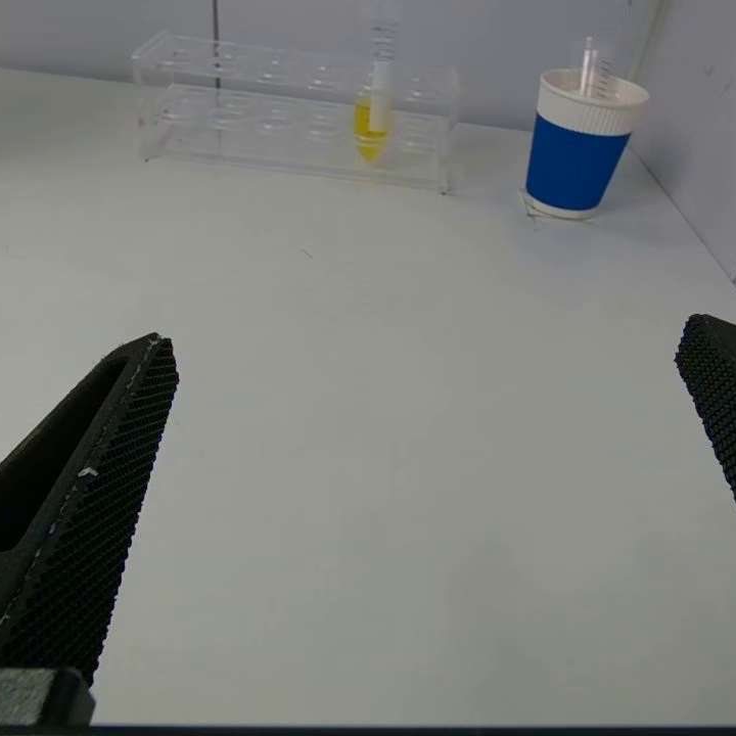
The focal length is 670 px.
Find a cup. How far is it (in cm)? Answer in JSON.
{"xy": [586, 124], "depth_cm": 45.5}
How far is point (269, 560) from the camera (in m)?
0.25
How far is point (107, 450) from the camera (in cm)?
9.6
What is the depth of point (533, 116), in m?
0.67
